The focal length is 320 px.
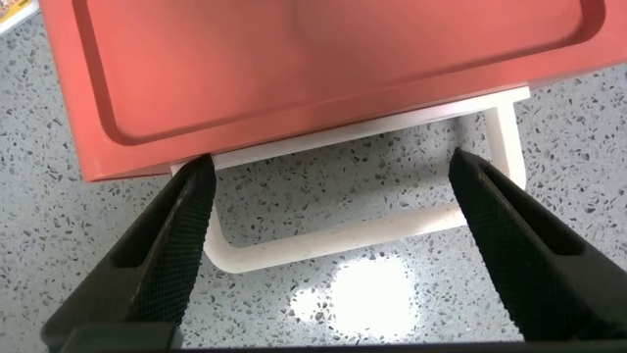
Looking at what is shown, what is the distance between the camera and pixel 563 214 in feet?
0.602

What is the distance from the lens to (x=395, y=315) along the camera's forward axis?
18.7 cm

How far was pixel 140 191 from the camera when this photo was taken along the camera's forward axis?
0.186 m

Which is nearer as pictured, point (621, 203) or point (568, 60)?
point (568, 60)

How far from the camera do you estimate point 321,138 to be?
0.120m

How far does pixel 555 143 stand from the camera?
0.182 metres

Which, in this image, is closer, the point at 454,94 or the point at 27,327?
the point at 454,94

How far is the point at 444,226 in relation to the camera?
14.3 centimetres

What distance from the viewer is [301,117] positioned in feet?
0.347

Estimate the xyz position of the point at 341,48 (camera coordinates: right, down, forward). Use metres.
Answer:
(0.012, -0.044, 0.109)

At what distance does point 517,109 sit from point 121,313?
20.9 centimetres

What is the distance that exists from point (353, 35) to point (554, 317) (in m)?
0.097

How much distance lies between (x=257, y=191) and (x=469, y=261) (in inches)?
5.17

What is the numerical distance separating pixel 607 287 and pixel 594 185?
0.526 feet

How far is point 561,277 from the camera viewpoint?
66mm

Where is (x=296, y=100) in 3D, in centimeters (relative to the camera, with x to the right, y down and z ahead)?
(-0.4, -2.6, 10.9)

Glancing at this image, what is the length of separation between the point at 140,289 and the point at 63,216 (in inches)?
6.42

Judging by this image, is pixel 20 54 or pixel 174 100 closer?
pixel 174 100

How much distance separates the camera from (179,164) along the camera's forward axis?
11.8 centimetres

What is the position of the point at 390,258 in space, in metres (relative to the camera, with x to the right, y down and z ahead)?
(0.049, 0.049, 0.186)

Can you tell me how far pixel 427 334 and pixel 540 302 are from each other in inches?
5.22
